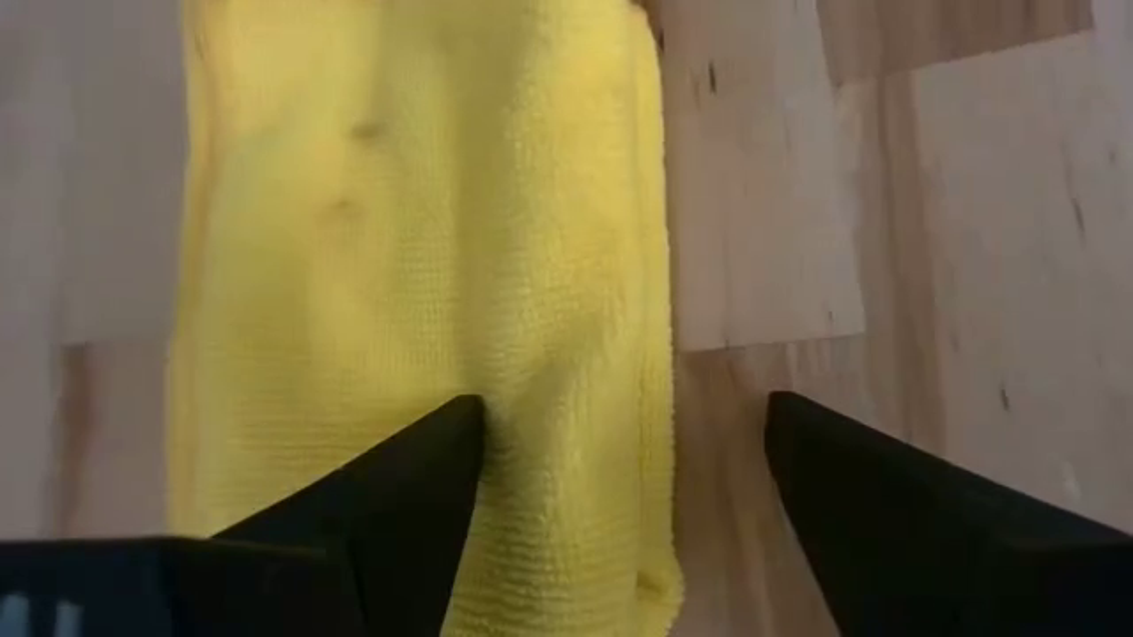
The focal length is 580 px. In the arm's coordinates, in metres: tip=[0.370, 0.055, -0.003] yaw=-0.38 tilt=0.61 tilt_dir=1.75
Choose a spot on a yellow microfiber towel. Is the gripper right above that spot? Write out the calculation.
Yellow microfiber towel: pixel (427, 250)
Spot straight below the gripper: (631, 419)
Error right in the picture: about -0.042 m
Error up in the picture: about 0.035 m
Picture right, in the arm's axes = (cos(yaw), sin(yaw)) = (cos(-0.38), sin(-0.38)) = (0.929, -0.371)
Picture up, in the arm's axes = (-sin(yaw), cos(yaw)) = (0.371, 0.929)
Move = error right * picture right + error up * picture up = -0.042 * (0.929, -0.371) + 0.035 * (0.371, 0.929) = (-0.026, 0.048) m
New position = tip + move = (0.370, 0.055) + (-0.026, 0.048) = (0.344, 0.103) m
Distance to move = sqrt((-0.026)^2 + 0.048^2) = 0.055 m
Lined up (within 0.02 m)? 0.055 >= 0.02, so no
